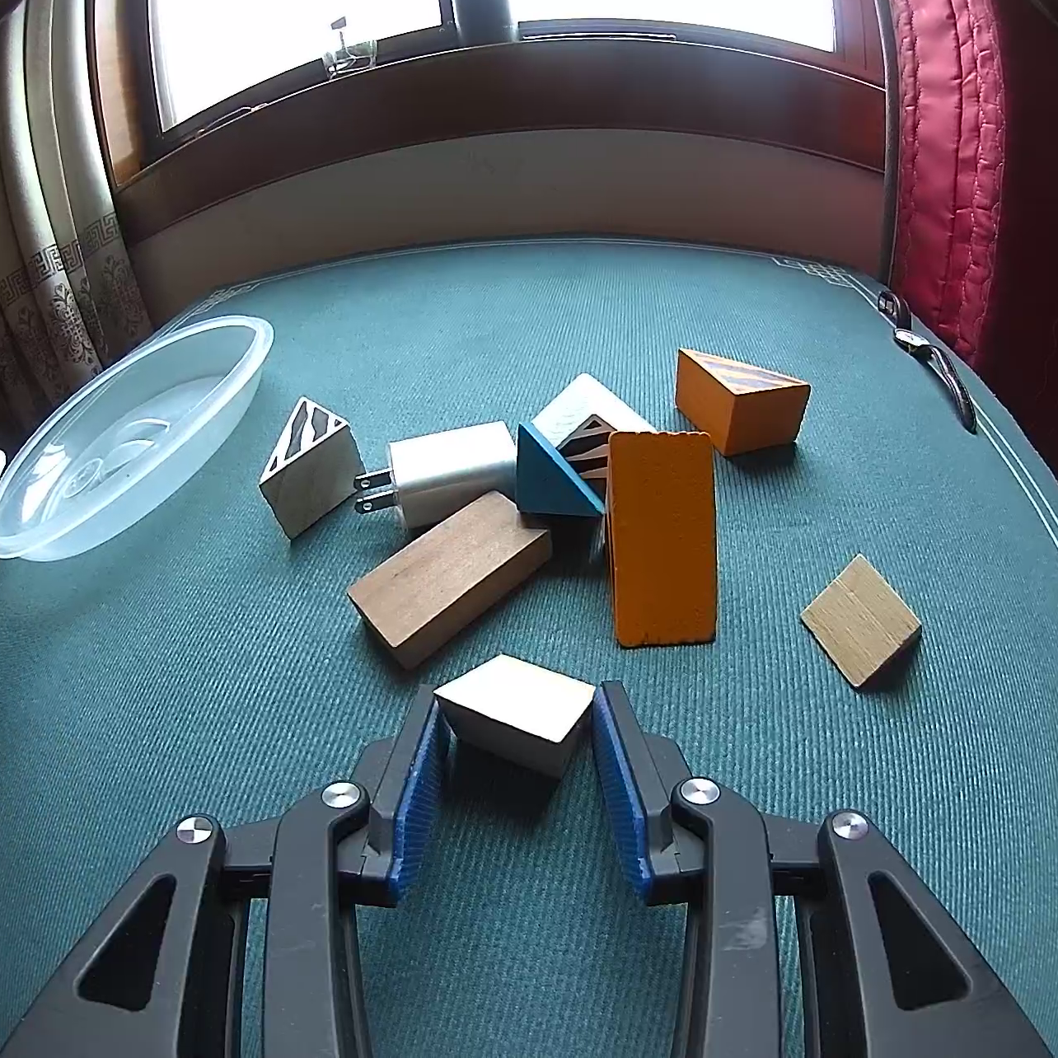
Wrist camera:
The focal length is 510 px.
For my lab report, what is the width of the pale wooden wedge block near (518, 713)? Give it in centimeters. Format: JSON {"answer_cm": 3.4}
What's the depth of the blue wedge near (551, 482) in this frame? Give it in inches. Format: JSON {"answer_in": 5.7}
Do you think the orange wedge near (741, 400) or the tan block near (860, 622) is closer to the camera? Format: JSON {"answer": "tan block"}
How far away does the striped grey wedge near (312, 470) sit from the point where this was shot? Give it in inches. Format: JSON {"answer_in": 6.6}
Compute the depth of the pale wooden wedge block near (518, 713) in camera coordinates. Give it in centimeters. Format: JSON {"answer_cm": 10.7}
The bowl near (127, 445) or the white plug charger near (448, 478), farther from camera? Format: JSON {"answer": "bowl"}
